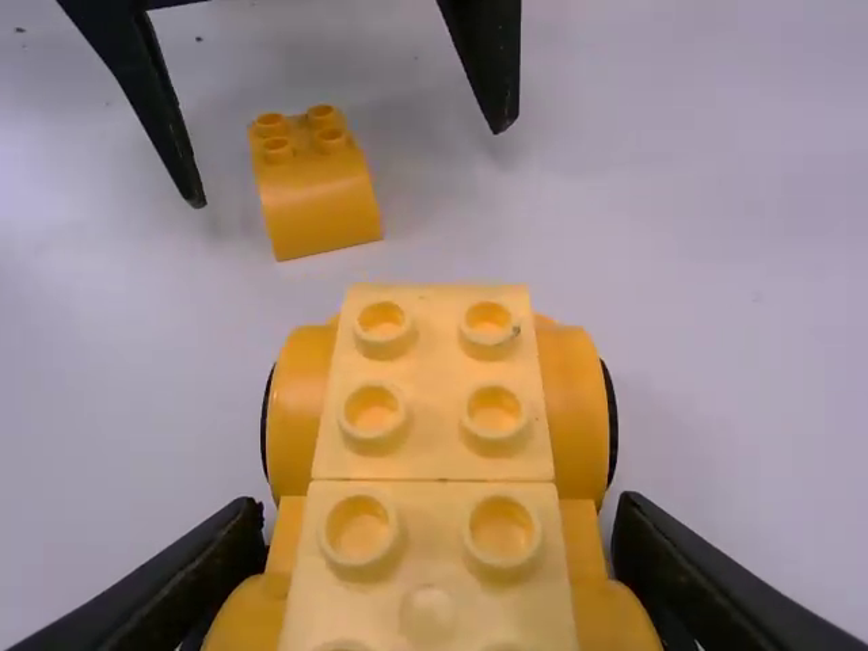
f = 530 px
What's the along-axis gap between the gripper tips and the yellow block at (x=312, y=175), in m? 0.086 m ahead.
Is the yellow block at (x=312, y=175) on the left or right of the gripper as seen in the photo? I'd say left.
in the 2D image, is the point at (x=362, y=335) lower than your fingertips No.
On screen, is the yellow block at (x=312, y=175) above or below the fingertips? In the photo, the yellow block at (x=312, y=175) is above the fingertips.
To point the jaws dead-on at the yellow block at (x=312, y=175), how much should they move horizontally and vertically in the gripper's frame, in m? Move 0.036 m to the left and 0.047 m up.
